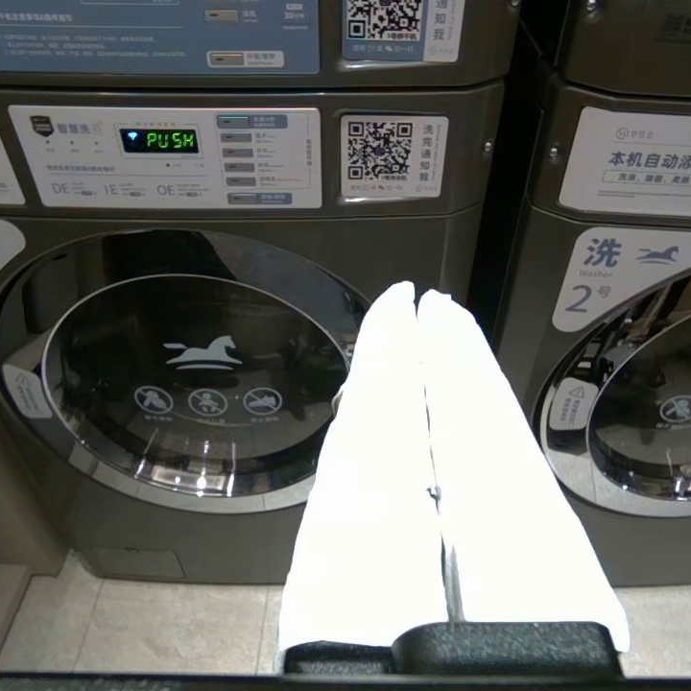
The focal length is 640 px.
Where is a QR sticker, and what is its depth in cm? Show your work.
Location: (393, 145)
Edges: (345, 155), (444, 157)
Span in the image = √((444 - 345)² + (157 - 155)²) = 99 px
Real span ≈ 9.5 cm
Distance from the camera = focal length · real span / span in the image = 640 · 9.5 / 99 = 61.4 cm
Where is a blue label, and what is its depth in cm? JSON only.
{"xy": [133, 36], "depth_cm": 51.4}
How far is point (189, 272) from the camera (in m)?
0.706
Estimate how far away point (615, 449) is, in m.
0.943
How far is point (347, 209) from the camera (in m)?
0.642
